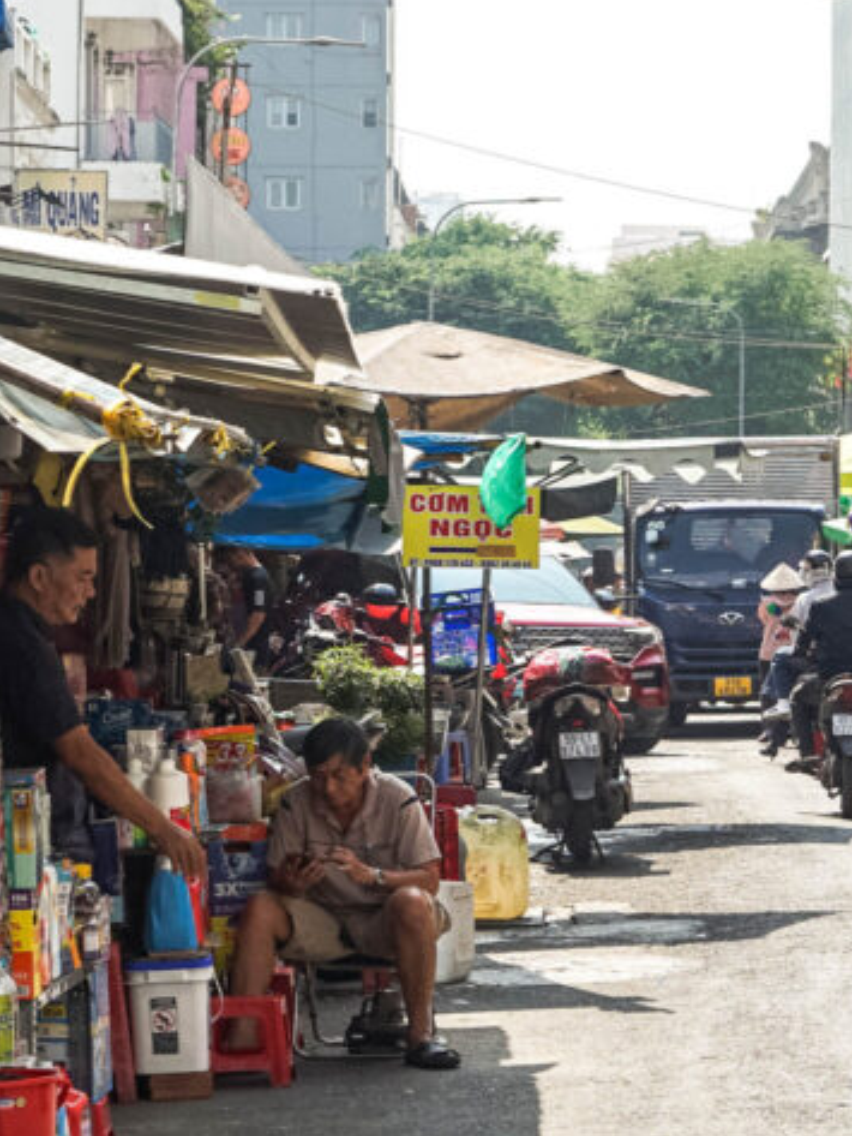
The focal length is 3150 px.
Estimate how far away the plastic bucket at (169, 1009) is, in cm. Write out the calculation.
Opposite edges: (169, 961), (169, 1074)
Actual size ≈ 38.4 cm
Size in the image = 1074 − 961 = 113 px
Distance = focal length × actual size / size in the image = 3150 × 38.4 / 113 = 1070.4 cm
